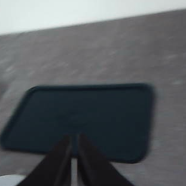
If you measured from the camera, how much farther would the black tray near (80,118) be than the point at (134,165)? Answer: approx. 3.5 inches
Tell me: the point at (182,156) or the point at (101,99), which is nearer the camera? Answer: the point at (182,156)
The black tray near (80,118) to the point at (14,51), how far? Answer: approx. 14.7 inches
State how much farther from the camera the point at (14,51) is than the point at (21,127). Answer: approx. 9.8 inches
